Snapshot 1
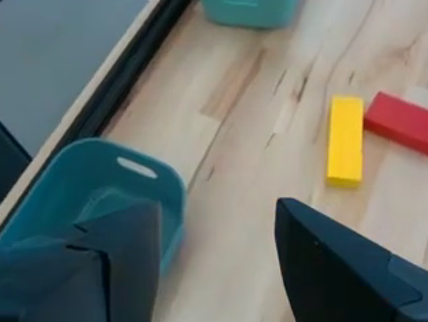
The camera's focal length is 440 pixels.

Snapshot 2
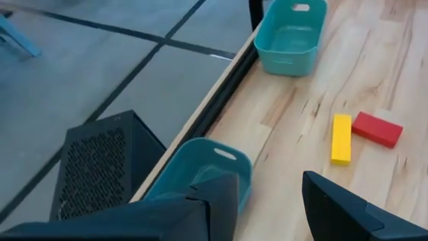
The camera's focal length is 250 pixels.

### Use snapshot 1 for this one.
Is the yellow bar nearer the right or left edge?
Right

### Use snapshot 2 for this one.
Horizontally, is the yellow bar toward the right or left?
Right

